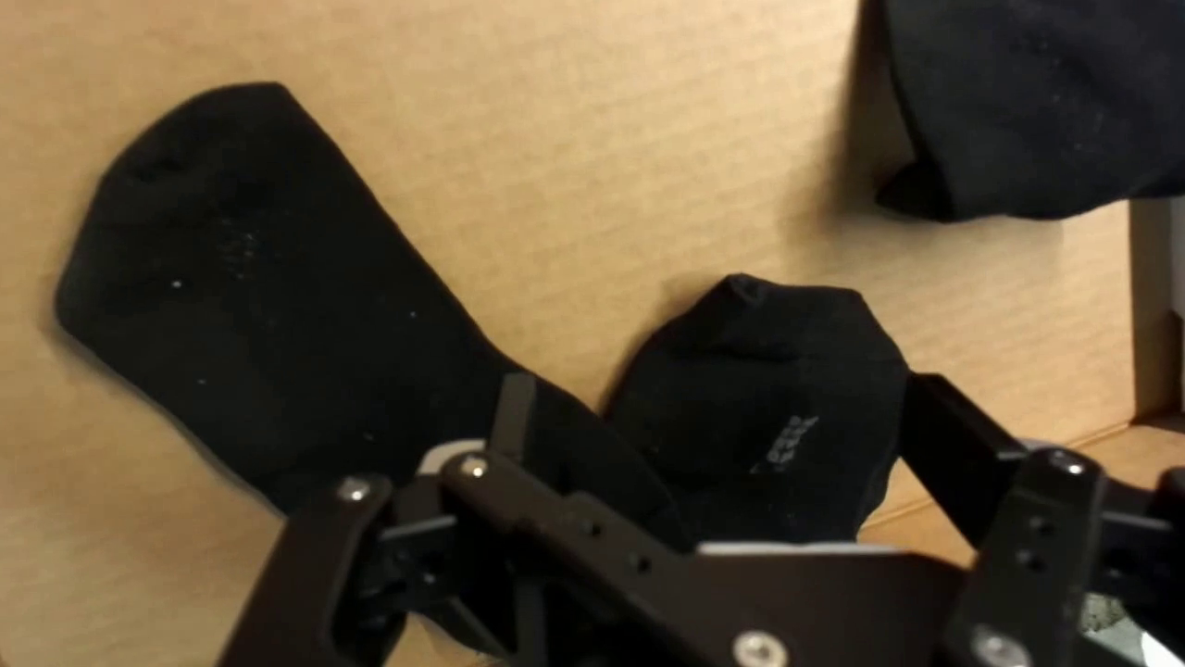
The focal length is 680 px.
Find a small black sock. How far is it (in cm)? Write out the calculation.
Pixel: (777, 371)
Edges: (674, 497), (887, 334)
Size in the image = sqrt((887 - 674)^2 + (497 - 334)^2) = 268 px
True size ≈ 8.1 cm
Distance from the camera = focal length * true size / size in the image = 680 * 8.1 / 268 = 20.6 cm
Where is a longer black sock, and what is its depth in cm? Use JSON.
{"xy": [295, 316], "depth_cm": 17.7}
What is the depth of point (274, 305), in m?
0.175
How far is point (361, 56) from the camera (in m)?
0.169
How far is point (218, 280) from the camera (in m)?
0.170
